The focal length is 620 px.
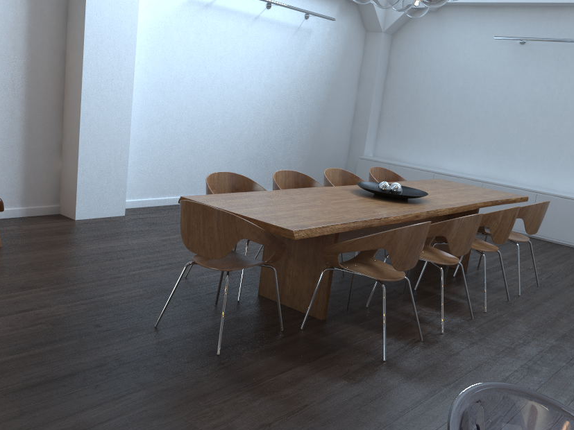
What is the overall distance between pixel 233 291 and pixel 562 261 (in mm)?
4323

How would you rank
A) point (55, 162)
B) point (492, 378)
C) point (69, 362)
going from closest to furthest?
1. point (69, 362)
2. point (492, 378)
3. point (55, 162)

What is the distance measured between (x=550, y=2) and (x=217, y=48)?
4.31m

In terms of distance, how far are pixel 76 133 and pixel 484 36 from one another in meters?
5.97

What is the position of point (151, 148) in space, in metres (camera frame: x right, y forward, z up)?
(-1.55, 7.02, 0.77)

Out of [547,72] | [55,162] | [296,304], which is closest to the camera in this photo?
[296,304]

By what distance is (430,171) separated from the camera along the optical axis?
29.9 feet

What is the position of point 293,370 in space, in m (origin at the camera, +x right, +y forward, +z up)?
(0.04, 3.42, -0.87)

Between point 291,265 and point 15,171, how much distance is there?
3.10 meters

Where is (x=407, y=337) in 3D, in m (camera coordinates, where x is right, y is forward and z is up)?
(0.81, 4.14, -0.82)

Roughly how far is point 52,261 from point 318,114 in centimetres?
545

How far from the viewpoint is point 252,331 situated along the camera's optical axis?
388cm

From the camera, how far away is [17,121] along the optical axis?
18.8 ft

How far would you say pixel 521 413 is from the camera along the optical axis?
1206 mm

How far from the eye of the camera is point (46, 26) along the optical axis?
5.76m

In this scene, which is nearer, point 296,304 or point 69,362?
point 69,362

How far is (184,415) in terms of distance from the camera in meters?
2.80

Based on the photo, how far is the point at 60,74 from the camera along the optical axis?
19.6 feet

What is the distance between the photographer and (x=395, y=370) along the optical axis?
141 inches

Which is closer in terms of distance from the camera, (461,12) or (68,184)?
(68,184)

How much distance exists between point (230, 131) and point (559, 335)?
4.77 m

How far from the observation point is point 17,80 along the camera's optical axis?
565 centimetres
